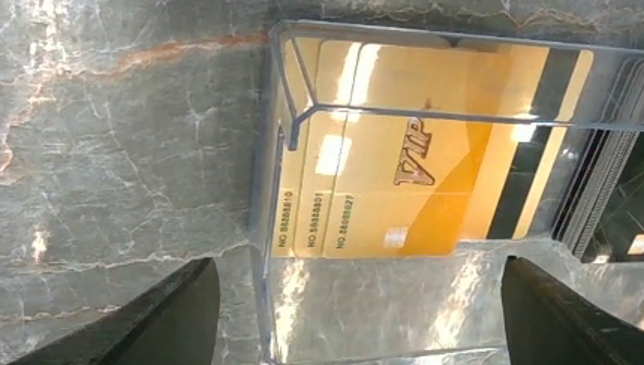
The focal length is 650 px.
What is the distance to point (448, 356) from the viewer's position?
32.3 cm

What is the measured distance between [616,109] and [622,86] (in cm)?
1.0

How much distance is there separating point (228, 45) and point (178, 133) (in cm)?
3.6

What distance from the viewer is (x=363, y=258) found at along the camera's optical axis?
0.897 feet

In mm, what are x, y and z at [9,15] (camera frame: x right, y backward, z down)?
(-90, -194, -48)

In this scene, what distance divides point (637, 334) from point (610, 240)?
0.714 ft

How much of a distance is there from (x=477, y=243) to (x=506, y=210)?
0.070 feet

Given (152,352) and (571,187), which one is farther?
(571,187)

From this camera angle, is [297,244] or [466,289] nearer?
[297,244]

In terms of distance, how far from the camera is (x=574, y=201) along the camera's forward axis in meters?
0.276

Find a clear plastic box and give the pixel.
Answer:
(322, 323)

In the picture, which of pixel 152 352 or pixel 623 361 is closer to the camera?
pixel 623 361

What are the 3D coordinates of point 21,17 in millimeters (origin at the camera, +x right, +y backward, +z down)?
(-87, -195, -48)

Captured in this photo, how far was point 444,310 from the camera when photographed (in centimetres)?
30.2

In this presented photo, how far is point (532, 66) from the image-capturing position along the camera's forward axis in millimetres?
233

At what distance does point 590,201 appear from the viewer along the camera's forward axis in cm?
27.8

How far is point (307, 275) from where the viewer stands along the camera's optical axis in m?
0.273

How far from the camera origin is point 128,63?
208 mm
